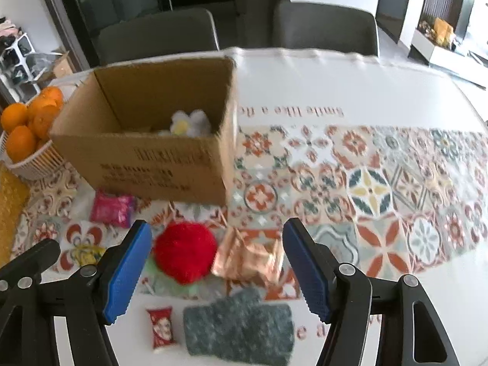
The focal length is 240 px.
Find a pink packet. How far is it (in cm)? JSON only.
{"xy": [113, 207], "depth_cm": 32.8}
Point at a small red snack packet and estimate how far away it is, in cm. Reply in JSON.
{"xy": [161, 329], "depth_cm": 22.8}
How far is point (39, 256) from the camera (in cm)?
9.7
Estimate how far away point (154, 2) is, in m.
1.248
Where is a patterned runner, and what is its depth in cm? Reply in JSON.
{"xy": [386, 188], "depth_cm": 31.7}
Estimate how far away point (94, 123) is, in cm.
35.5
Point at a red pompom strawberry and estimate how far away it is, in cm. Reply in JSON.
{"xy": [186, 252], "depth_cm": 24.2}
